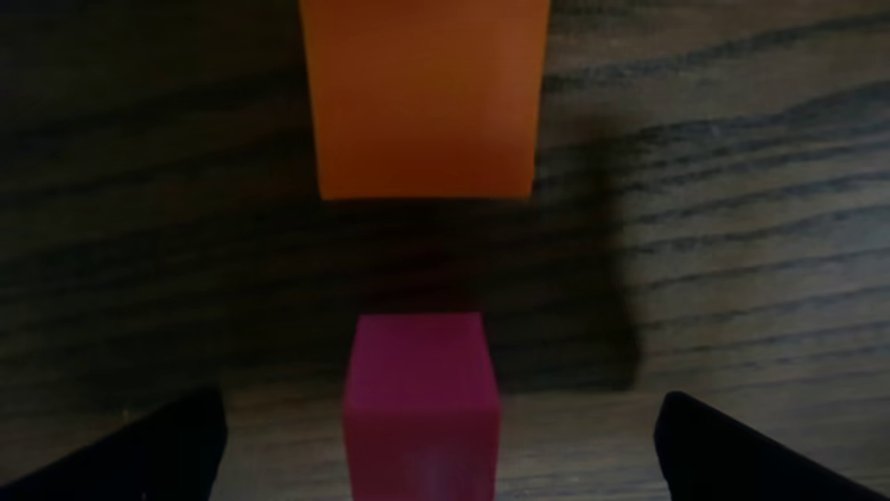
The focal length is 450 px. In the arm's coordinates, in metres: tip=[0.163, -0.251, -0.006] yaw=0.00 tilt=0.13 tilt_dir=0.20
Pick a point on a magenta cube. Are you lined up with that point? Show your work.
Magenta cube: pixel (420, 404)
Spot straight below the gripper: (433, 388)
Error right in the picture ≈ -0.003 m
Error up in the picture ≈ 0.022 m (as if seen from straight overhead; perspective puts the point's pixel below the landing spot)
Picture right, in the arm's axes = (cos(yaw), sin(yaw)) = (cos(0.00), sin(0.00)) = (1.000, 0.000)
Picture up, in the arm's axes = (-sin(yaw), cos(yaw)) = (0.000, 1.000)
Move = error right × picture right + error up × picture up = -0.003 × (1.000, 0.000) + 0.022 × (0.000, 1.000) = (-0.003, 0.022) m
New position = tip + move = (0.163, -0.251) + (-0.003, 0.022) = (0.160, -0.229) m
Length of the move = √((-0.003)² + 0.022²) = 0.022 m
Lined up (within 0.02 m)? 0.022 ≥ 0.02, so no
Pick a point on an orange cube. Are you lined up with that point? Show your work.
Orange cube: pixel (426, 96)
Spot straight below the gripper: (433, 388)
Error right in the picture ≈ -0.001 m
Error up in the picture ≈ 0.068 m
Picture right, in the arm's axes = (cos(yaw), sin(yaw)) = (cos(0.00), sin(0.00)) = (1.000, 0.000)
Picture up, in the arm's axes = (-sin(yaw), cos(yaw)) = (0.000, 1.000)
Move = error right × picture right + error up × picture up = -0.001 × (1.000, 0.000) + 0.068 × (0.000, 1.000) = (-0.001, 0.068) m
New position = tip + move = (0.163, -0.251) + (-0.001, 0.068) = (0.162, -0.183) m
Length of the move = √((-0.001)² + 0.068²) = 0.068 m
Lined up (within 0.02 m)? 0.068 ≥ 0.02, so no
